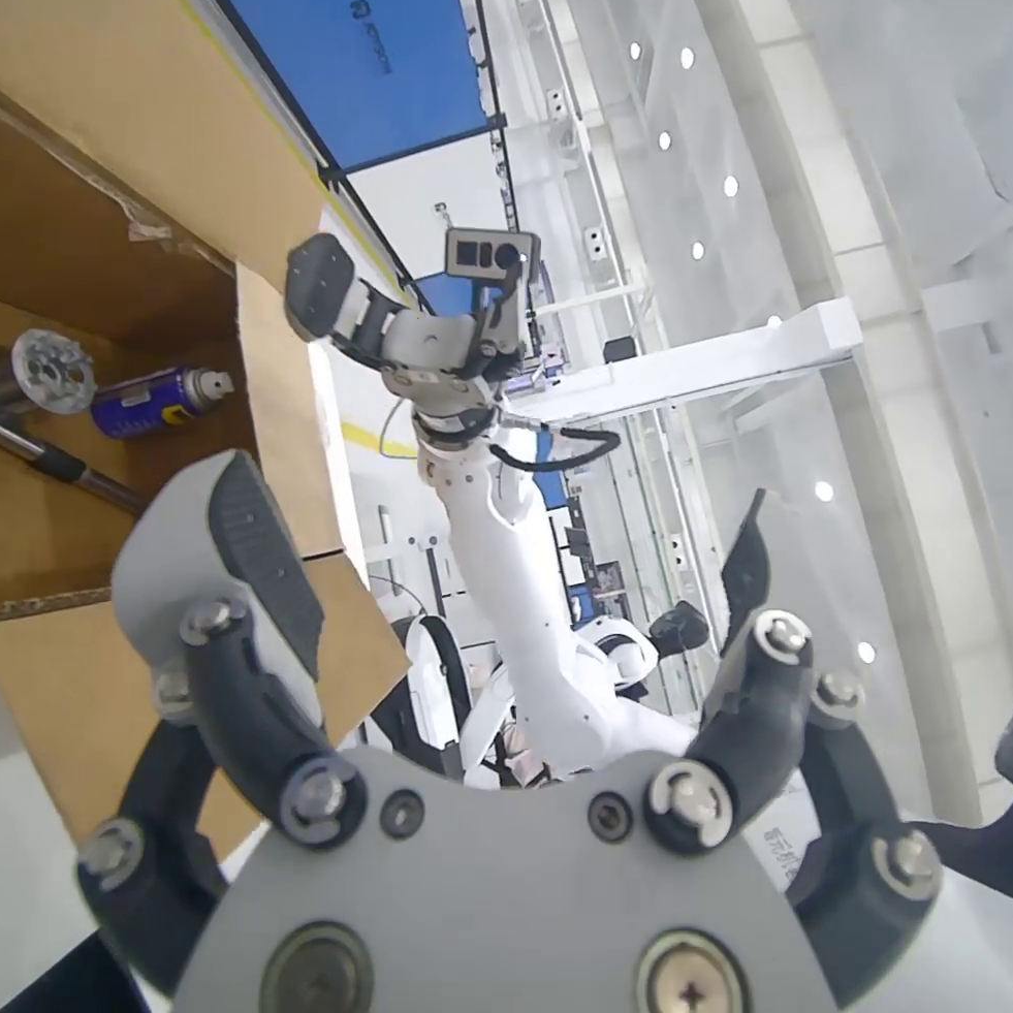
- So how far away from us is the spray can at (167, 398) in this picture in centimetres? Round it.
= 38
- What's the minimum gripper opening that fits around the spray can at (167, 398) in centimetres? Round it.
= 4
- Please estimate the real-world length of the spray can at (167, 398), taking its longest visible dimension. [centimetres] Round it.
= 12
